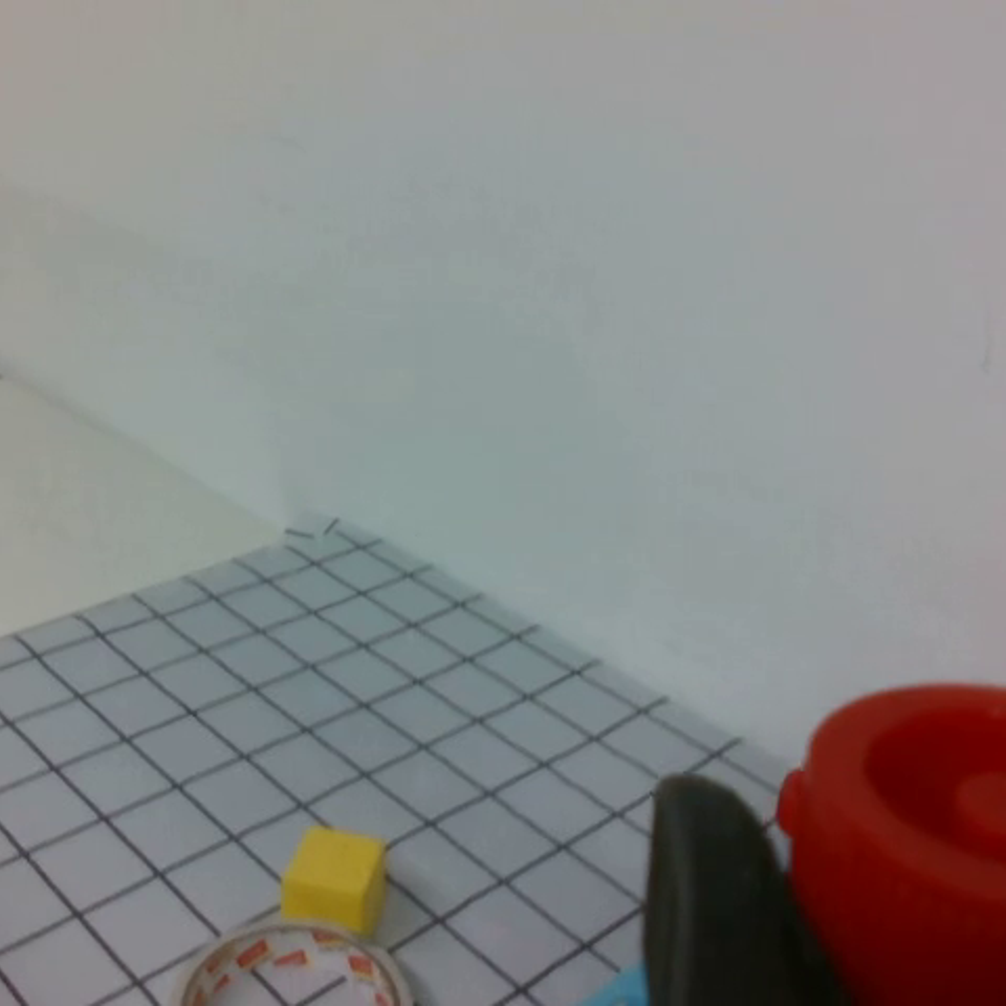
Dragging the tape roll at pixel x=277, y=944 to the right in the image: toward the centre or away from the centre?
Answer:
Toward the centre
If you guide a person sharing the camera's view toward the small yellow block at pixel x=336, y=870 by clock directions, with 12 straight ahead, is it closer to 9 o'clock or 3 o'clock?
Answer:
9 o'clock
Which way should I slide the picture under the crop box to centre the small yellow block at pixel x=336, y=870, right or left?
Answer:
Right
